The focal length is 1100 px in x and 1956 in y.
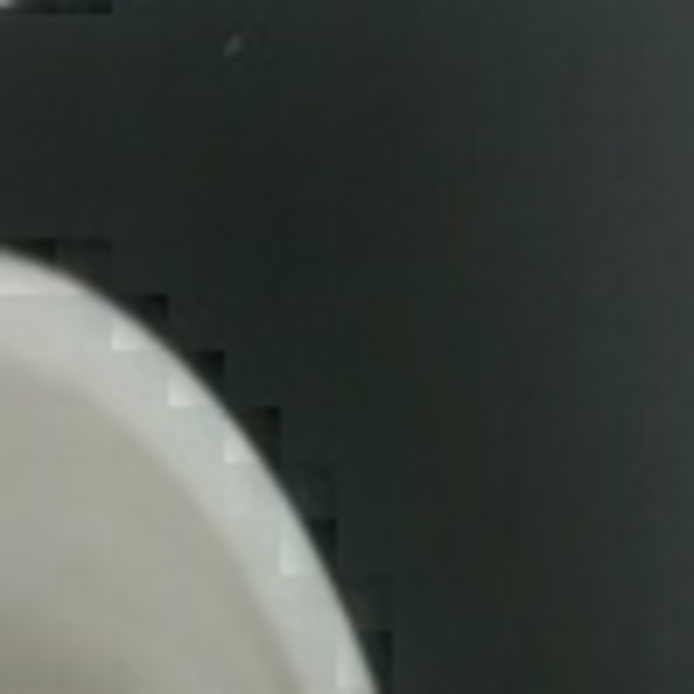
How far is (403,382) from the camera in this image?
0.190 meters

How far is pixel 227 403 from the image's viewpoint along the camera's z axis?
18.8 centimetres

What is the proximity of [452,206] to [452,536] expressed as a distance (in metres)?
0.033

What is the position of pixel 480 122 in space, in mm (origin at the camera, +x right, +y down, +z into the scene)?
(23, -22, 197)

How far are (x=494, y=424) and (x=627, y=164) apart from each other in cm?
3.6

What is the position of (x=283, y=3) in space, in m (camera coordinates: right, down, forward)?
(-0.011, -0.034, 0.198)

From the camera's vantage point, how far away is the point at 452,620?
186mm

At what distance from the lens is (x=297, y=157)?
0.194 m

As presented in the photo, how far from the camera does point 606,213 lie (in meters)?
0.196

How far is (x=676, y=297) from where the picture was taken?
19.5cm

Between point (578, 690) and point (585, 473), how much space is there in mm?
21

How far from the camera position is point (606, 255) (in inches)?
7.68

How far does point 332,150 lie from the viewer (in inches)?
7.67

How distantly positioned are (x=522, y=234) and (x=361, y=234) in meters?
0.028

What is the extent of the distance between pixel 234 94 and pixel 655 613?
88 mm

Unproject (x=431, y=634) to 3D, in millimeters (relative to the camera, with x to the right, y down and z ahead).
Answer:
(14, 27, 185)

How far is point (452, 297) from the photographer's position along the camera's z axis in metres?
0.193
